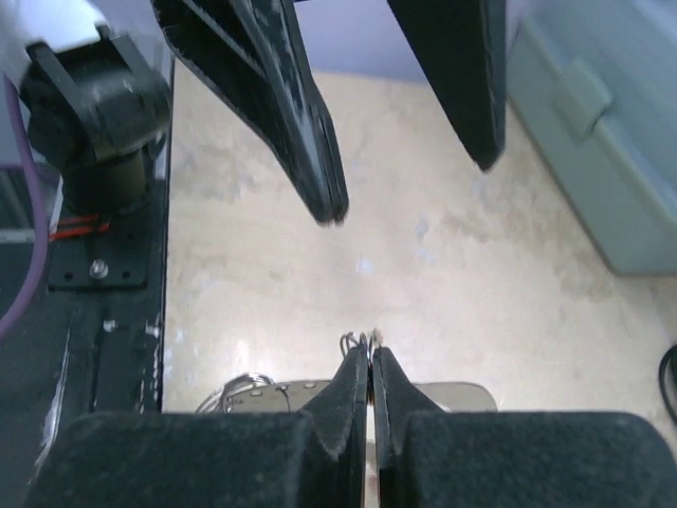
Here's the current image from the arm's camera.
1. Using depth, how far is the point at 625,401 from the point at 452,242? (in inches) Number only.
9.2
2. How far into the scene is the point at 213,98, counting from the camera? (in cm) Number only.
56.7
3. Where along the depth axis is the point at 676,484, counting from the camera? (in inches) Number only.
1.1
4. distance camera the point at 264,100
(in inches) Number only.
4.7
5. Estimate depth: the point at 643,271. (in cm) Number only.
51.4
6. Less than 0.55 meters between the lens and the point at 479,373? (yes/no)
Yes
